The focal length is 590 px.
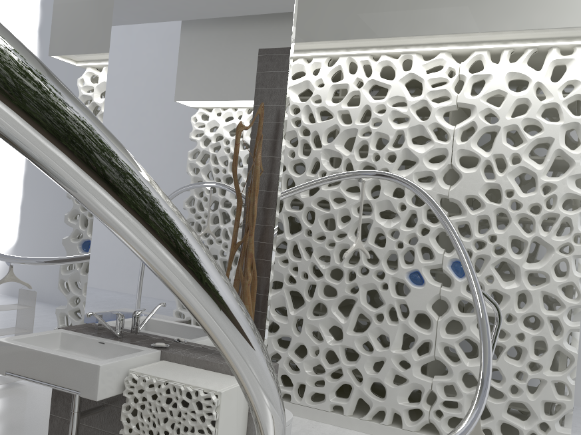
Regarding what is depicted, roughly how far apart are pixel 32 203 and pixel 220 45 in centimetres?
802

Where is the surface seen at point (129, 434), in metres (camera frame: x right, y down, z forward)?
(-0.68, 0.92, 2.52)

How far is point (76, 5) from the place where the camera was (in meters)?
5.89

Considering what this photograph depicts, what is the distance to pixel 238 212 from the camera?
2.79 meters

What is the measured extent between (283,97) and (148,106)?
2.56 feet

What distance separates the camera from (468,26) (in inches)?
164

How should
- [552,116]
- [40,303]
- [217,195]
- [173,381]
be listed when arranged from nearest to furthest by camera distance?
[173,381] → [217,195] → [552,116] → [40,303]

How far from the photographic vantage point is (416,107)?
4751 millimetres

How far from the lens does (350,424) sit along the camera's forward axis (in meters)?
4.85

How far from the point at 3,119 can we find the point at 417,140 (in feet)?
18.7

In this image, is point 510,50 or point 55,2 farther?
point 55,2

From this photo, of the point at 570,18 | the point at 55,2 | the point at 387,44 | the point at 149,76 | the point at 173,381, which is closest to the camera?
the point at 173,381

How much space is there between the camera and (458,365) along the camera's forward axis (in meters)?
4.48

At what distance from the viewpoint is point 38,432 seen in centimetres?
388

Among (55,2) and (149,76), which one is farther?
(55,2)

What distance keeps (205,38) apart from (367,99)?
2.26 meters

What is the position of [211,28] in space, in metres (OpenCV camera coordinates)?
(-0.39, -0.93, 2.91)

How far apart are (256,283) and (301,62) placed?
9.83ft

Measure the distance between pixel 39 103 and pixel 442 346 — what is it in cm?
451

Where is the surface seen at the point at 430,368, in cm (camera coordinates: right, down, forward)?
(116, 126, 487)

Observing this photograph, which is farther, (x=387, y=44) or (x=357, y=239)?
(x=387, y=44)

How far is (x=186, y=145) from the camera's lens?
9.66 ft

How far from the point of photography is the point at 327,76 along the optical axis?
5.09 meters
